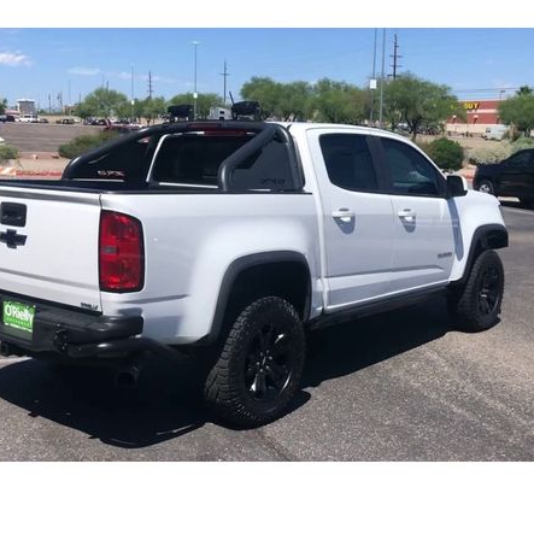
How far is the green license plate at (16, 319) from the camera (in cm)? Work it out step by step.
Edges: (4, 301), (31, 333)
True span ~ 24.1 cm
Apparent span = sqrt((31 - 4)**2 + (333 - 301)**2) = 42 px
Focal length ~ 720 px
Depth = focal length * true span / apparent span = 720 * 24.1 / 42 = 413.1 cm
